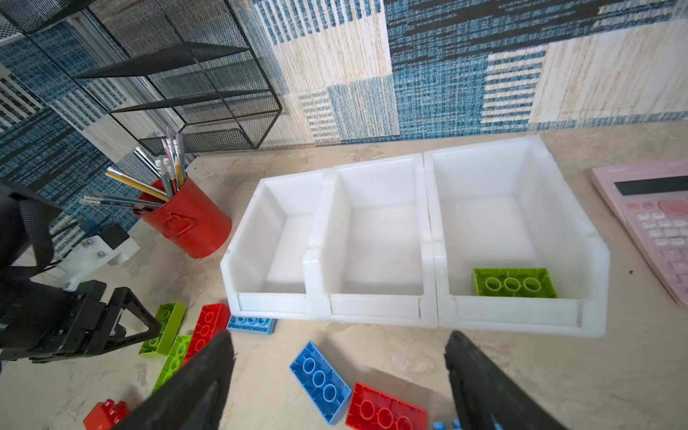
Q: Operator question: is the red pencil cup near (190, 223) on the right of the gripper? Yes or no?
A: no
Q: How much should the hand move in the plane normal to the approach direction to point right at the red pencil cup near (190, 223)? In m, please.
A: left 0.233 m / down 0.099 m
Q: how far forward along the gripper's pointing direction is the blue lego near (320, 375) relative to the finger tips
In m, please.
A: 0.086 m
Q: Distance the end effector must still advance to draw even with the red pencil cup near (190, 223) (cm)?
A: 27.6 cm
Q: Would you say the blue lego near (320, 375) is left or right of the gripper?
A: left
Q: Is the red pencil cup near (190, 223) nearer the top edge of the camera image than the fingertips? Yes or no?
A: yes
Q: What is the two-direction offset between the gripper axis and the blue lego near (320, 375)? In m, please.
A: left 0.018 m / down 0.158 m
